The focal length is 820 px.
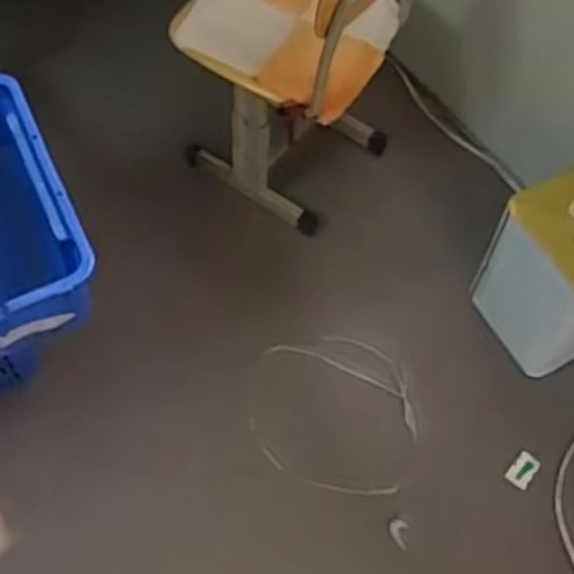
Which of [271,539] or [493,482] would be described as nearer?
[493,482]

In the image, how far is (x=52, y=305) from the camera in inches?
48.54

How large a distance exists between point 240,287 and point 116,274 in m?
0.349

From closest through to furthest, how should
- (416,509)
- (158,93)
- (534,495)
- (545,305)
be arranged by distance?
(545,305) < (534,495) < (416,509) < (158,93)

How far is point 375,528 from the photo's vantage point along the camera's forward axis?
200.9cm

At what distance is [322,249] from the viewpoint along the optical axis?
207.5cm

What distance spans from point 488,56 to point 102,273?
3.777ft

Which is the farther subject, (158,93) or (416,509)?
(158,93)

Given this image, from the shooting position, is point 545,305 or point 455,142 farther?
point 455,142

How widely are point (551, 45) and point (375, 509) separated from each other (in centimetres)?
115.6

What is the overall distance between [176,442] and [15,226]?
937mm

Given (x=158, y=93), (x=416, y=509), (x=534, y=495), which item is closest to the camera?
(x=534, y=495)

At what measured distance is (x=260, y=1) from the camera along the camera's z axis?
5.413 ft

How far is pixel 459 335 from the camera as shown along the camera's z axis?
1942mm

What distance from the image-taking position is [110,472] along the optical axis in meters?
2.170

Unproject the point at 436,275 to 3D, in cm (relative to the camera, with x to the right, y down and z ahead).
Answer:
(36.1, -3.1, 198.9)

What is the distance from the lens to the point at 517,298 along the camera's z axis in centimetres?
165.4

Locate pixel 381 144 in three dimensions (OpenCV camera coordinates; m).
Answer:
(0.239, -0.363, 2.034)

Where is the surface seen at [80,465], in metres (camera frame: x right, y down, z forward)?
(-0.533, 0.451, 2.167)

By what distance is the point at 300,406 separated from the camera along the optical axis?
208.5cm

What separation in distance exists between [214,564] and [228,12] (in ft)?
4.380

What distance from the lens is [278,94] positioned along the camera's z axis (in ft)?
5.111

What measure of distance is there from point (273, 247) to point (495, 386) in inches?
25.30
